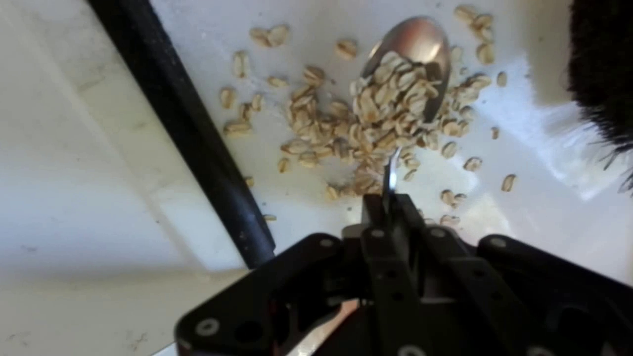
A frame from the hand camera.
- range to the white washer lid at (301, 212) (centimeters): 18.5
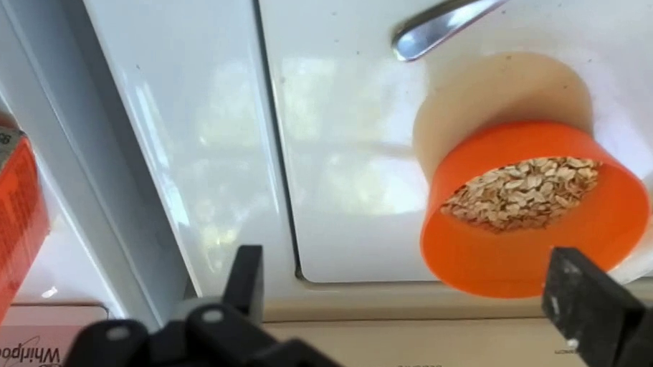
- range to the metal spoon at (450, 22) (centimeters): 26.0
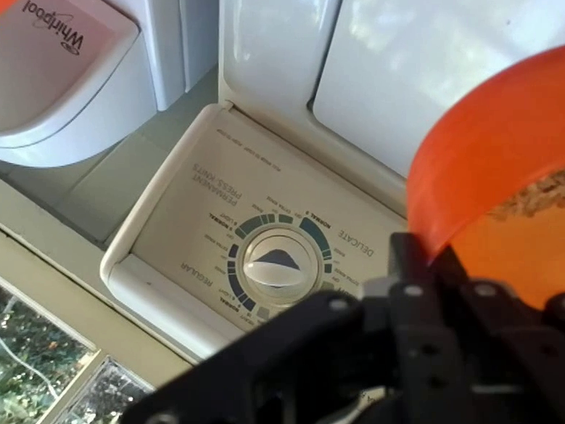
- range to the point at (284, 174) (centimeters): 44.2
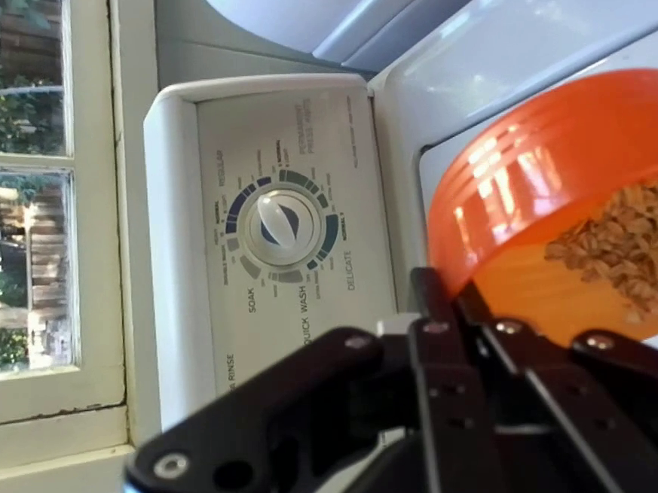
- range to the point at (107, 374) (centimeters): 63.3
